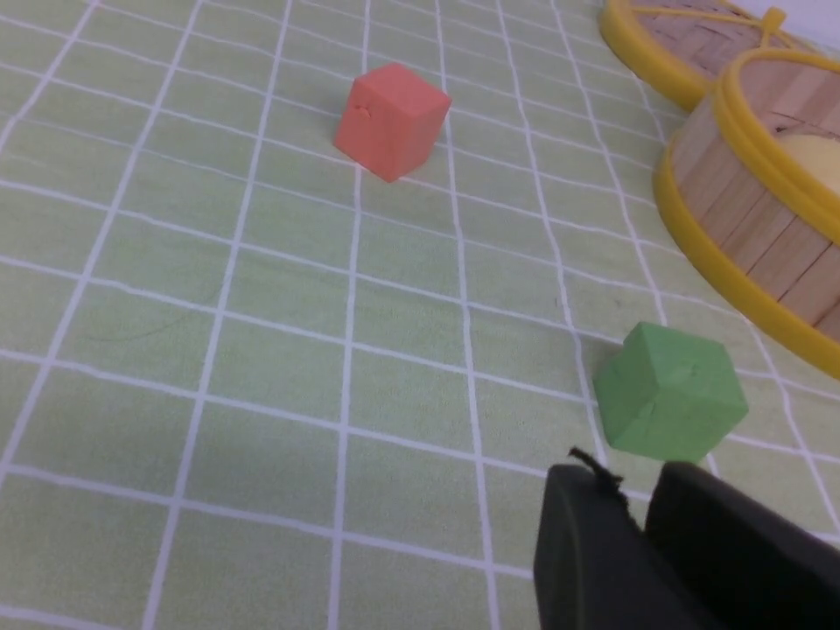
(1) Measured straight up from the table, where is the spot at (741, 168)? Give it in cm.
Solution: 5.0
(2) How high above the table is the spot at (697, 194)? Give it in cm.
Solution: 2.3
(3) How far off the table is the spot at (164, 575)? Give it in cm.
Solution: 0.0
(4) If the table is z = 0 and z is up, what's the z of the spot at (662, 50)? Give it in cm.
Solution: 1.7
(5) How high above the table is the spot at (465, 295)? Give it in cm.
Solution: 0.0
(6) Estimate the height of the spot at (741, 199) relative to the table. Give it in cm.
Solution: 4.0
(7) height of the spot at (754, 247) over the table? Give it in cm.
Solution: 2.7
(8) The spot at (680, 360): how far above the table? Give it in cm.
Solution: 3.5
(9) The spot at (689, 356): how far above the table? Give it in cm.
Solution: 3.5
